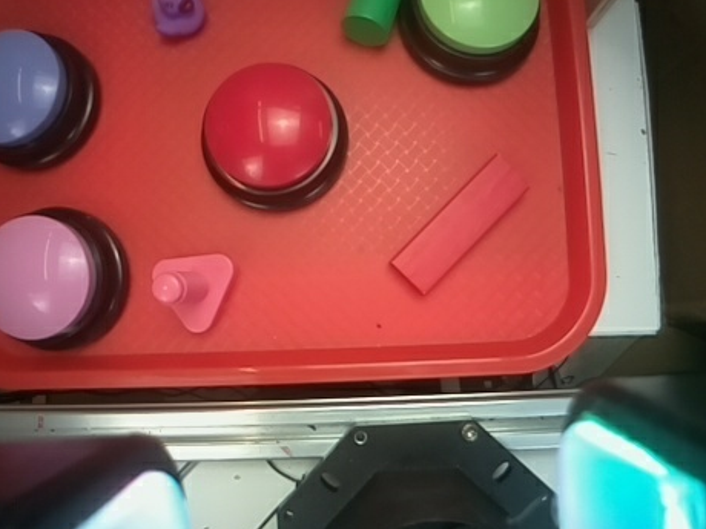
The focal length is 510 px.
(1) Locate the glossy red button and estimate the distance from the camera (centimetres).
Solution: column 272, row 134, 28.2 centimeters
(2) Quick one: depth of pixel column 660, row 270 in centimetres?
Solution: 30.4
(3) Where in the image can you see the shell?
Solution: Not in frame.
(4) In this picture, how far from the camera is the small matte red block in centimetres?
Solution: 30.5
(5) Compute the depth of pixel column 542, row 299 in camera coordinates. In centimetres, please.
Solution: 30.2
